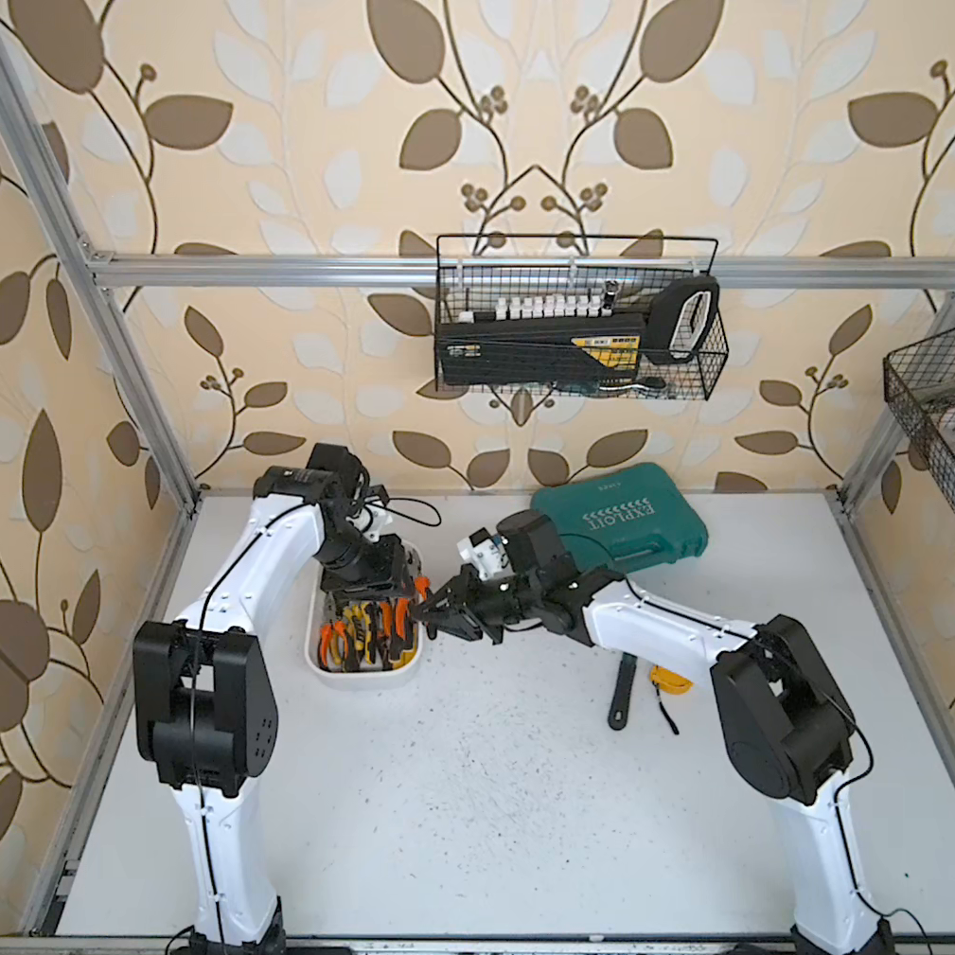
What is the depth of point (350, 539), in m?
0.787
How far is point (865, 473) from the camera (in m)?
1.202
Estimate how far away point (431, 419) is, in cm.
114.2
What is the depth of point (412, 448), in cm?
119.1
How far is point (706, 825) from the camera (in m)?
0.876
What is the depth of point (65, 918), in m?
0.808
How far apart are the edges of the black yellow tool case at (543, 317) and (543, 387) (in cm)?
8.5
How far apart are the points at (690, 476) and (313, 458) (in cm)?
72.0
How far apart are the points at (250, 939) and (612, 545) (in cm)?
73.1
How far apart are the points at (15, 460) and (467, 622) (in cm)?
57.4
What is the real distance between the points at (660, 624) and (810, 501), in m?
0.735
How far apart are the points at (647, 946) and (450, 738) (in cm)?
34.1
